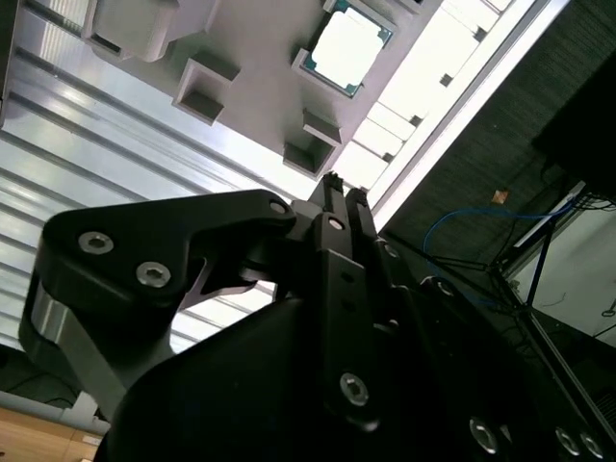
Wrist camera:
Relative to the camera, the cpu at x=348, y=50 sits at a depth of 28.0 centimeters.
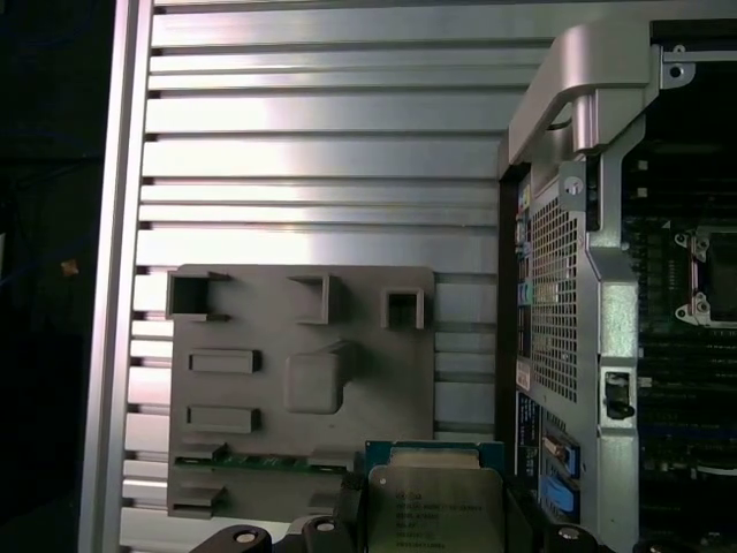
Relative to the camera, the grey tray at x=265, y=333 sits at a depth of 37.5 centimeters.
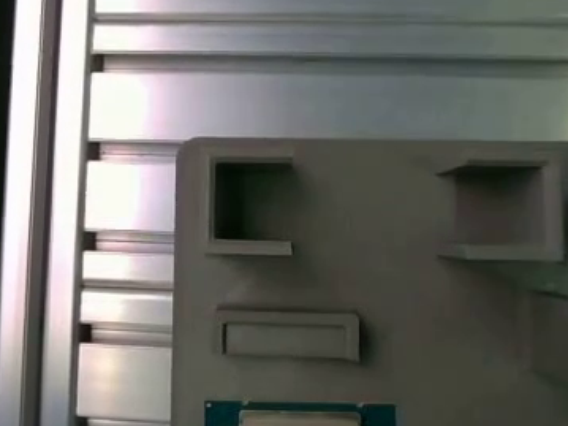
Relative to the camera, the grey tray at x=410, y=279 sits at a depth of 26.5 centimeters.
